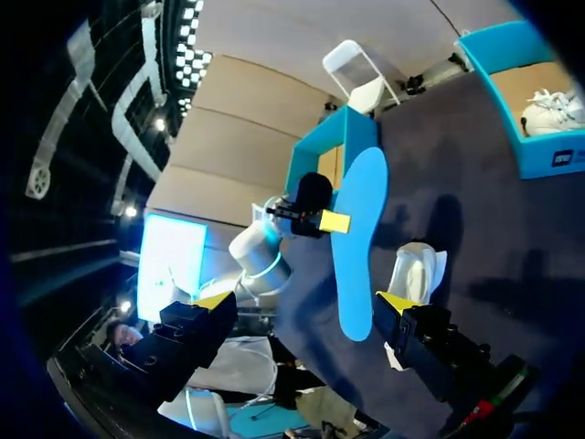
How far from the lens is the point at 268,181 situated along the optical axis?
2.385 metres

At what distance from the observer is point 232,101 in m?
1.968

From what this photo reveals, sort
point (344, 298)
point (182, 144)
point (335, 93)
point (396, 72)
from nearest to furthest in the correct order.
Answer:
point (344, 298) → point (396, 72) → point (335, 93) → point (182, 144)

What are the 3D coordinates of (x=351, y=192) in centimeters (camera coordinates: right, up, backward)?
(6.0, 4.3, -24.8)

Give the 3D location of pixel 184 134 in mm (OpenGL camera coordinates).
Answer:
(-1478, 1096, -1816)

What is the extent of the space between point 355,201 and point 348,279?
0.099m

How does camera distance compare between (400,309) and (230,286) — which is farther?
(230,286)

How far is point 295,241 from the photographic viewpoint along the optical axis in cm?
94.3

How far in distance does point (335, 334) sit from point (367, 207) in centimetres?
52.2

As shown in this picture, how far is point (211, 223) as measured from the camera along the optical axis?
69.39 inches

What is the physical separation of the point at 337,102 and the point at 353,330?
9.622 ft

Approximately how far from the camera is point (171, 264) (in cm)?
144.4

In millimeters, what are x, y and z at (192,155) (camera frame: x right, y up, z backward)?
(-1353, 824, -1910)

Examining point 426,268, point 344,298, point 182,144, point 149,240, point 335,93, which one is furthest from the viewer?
point 182,144

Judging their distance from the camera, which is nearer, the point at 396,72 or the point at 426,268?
the point at 426,268

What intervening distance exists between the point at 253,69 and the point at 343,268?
9.185 ft

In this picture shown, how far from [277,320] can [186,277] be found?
3.626 ft

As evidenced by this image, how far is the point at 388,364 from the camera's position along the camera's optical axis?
367mm

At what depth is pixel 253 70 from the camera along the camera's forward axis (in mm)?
1891

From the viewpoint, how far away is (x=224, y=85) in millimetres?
1842

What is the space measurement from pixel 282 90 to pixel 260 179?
130.6cm

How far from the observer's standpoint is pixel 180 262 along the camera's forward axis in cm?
149.7
